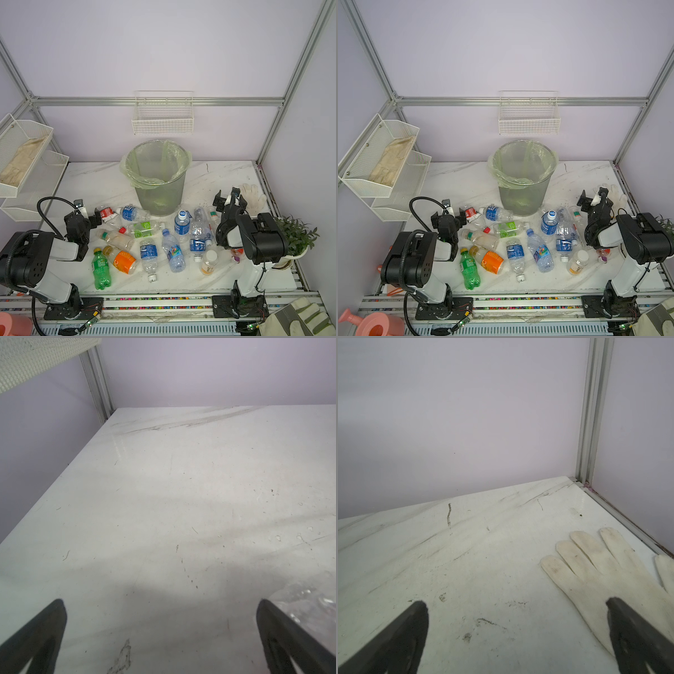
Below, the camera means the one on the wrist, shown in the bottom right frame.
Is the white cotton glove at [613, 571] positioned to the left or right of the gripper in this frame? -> In this image, the white cotton glove at [613, 571] sits on the gripper's right.
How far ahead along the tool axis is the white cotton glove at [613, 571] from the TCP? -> In the gripper's forward direction, the gap from the tips to the white cotton glove at [613, 571] measures 0.109 m.
